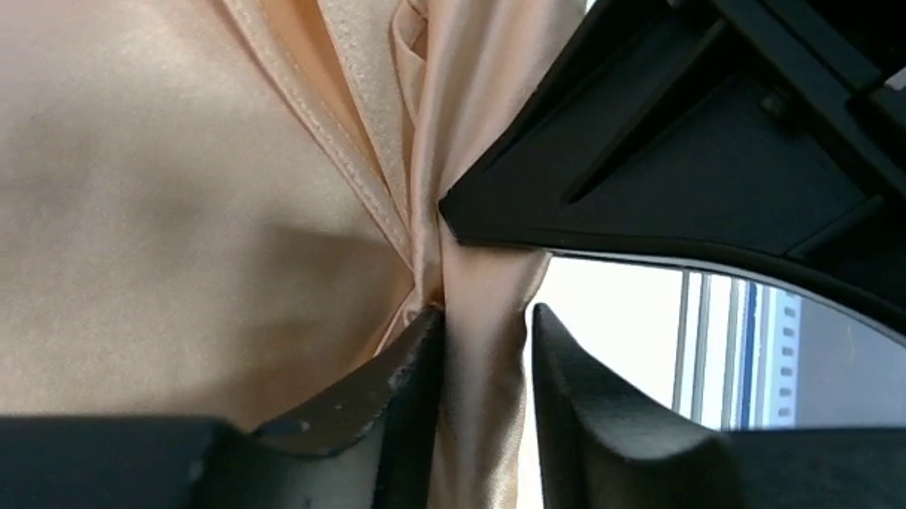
Say whether the arm needs to shift left or right to align with the cloth at (254, 73).
Options: left | right
-> left
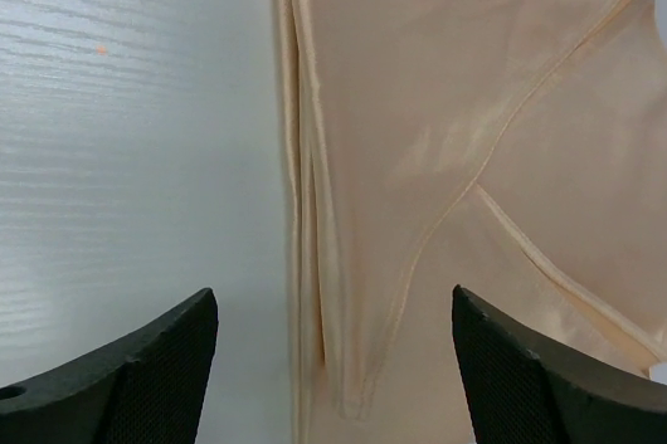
Say whether the arm needs to shift left or right to align with the cloth at (497, 133).
Options: right | left
-> right
